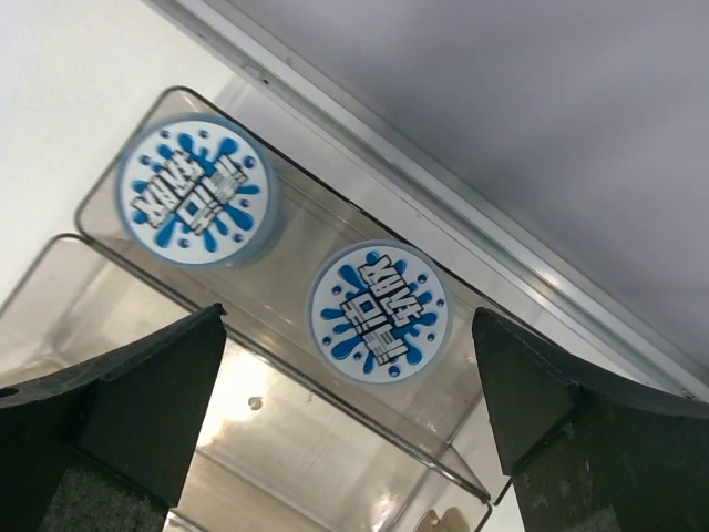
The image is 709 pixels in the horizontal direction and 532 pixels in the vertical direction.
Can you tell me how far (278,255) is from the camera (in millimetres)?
249

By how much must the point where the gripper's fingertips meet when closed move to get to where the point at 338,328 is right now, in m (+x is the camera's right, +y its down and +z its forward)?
(-0.005, 0.008, 0.033)

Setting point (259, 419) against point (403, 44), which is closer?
point (403, 44)

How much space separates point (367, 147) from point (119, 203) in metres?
0.149

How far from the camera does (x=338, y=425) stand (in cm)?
25.3

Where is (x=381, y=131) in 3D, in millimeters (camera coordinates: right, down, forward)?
(11, -83, 276)

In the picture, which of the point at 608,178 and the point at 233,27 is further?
the point at 233,27

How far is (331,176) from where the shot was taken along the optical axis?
25.6 cm

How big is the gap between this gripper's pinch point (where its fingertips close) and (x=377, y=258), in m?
0.042

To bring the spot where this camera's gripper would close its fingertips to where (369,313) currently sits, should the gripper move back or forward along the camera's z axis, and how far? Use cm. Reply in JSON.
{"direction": "forward", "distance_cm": 3.4}

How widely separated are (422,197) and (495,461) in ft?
0.556

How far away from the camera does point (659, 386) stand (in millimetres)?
282

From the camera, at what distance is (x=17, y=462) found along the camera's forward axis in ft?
0.204

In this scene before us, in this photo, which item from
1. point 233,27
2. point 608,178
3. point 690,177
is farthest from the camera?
point 233,27

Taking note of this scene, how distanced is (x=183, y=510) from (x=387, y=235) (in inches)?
7.67

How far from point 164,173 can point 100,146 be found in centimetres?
9.7

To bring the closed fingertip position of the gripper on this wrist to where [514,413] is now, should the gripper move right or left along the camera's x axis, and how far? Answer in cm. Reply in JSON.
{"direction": "right", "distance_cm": 4.4}

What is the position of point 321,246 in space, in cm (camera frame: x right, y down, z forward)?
(-2.5, -0.9, 25.2)

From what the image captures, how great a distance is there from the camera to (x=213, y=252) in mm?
177

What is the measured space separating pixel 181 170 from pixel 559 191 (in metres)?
0.183

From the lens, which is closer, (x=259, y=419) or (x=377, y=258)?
(x=377, y=258)

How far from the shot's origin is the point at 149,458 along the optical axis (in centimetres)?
9.9

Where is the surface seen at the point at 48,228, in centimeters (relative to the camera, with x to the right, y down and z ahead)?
(-17.4, -1.9, 23.6)

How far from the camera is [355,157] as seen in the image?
267 millimetres

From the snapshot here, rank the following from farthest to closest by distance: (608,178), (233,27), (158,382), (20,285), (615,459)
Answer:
(233,27) > (20,285) > (608,178) > (158,382) > (615,459)

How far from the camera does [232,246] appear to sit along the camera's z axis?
0.583 feet

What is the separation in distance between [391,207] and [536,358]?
171 millimetres
